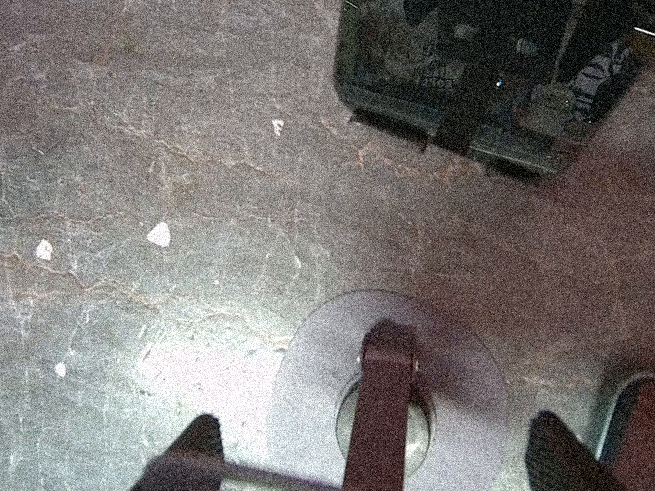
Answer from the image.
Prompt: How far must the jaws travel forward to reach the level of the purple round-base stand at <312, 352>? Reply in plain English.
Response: 5.7 centimetres or so.

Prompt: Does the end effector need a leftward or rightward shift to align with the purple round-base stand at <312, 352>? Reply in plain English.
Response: Hmm, left.

